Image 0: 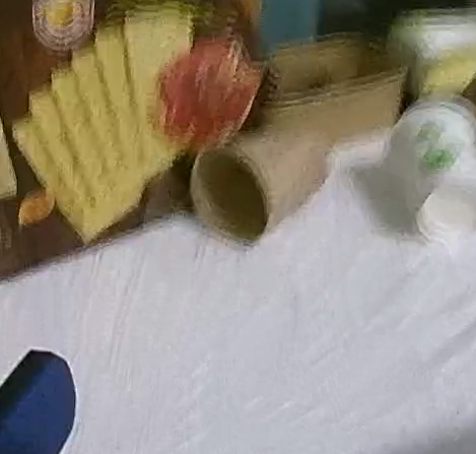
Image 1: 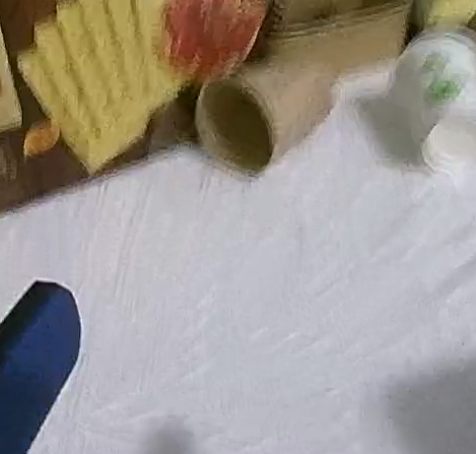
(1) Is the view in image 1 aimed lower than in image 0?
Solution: Yes.
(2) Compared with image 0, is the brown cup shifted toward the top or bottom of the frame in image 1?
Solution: Top.
